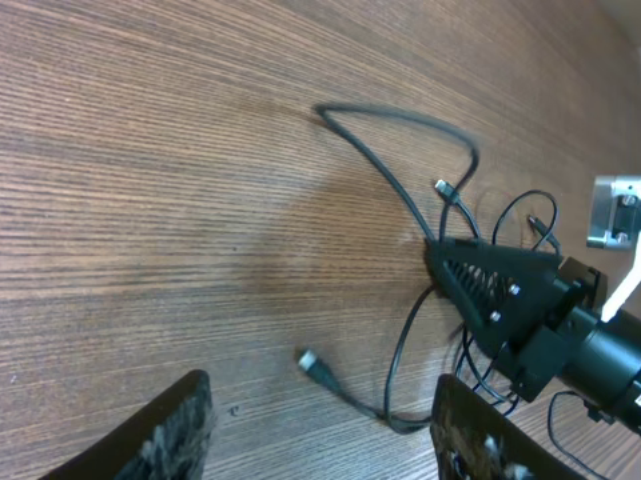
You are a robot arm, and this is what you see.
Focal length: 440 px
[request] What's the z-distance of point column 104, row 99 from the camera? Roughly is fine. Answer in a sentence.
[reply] Point column 104, row 99 is at a depth of 177 mm.
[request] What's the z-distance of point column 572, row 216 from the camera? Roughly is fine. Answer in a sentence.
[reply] Point column 572, row 216 is at a depth of 488 mm.
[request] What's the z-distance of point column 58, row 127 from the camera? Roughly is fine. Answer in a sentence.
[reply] Point column 58, row 127 is at a depth of 166 mm.
